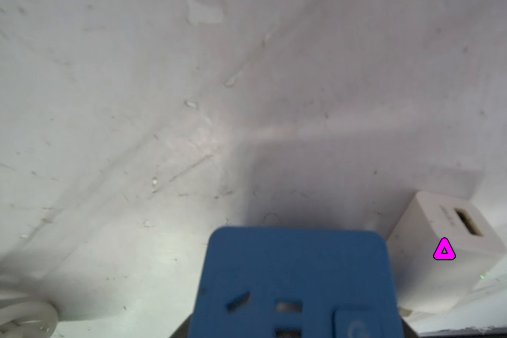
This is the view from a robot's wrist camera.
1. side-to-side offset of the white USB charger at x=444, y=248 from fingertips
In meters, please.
0.048 m to the right to line up with the white USB charger at x=444, y=248.
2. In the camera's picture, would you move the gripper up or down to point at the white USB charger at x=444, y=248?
Nudge it up.
